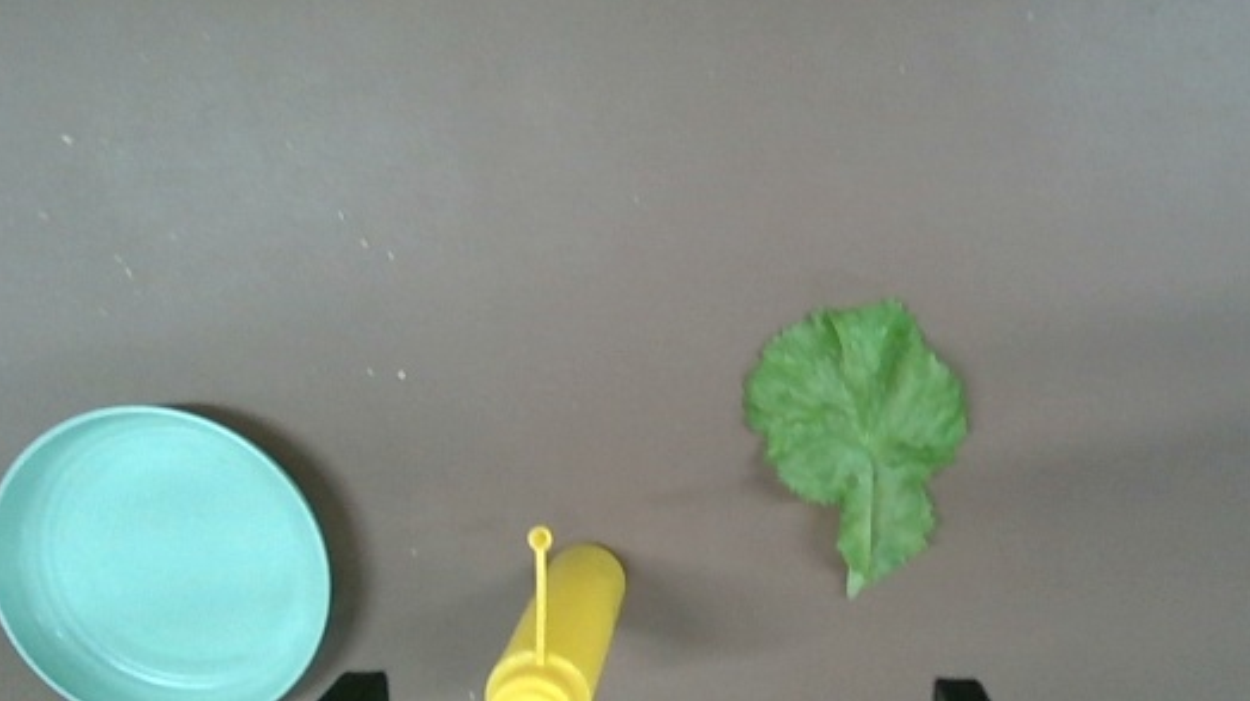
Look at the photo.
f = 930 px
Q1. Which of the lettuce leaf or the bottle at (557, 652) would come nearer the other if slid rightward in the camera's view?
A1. The bottle

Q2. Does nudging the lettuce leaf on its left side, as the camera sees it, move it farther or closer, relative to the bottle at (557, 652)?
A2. Farther

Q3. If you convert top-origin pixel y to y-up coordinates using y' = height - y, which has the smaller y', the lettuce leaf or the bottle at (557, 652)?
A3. The bottle

